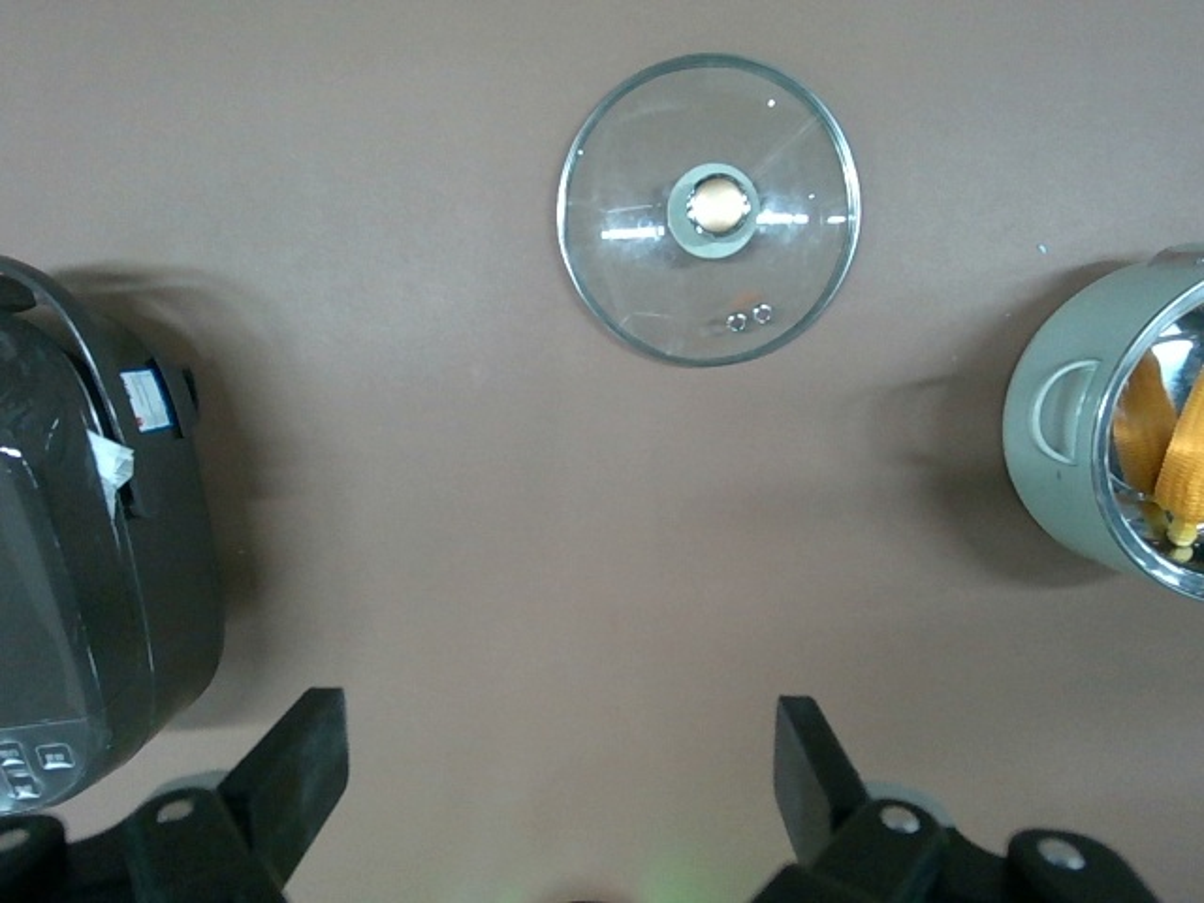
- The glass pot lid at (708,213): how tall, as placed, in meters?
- 0.042 metres
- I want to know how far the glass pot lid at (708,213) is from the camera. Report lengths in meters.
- 0.546 metres
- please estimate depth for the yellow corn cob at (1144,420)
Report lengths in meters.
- 0.538 metres
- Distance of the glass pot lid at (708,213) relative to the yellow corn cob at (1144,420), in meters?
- 0.360 metres
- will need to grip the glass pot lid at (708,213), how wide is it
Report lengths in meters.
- 0.241 metres
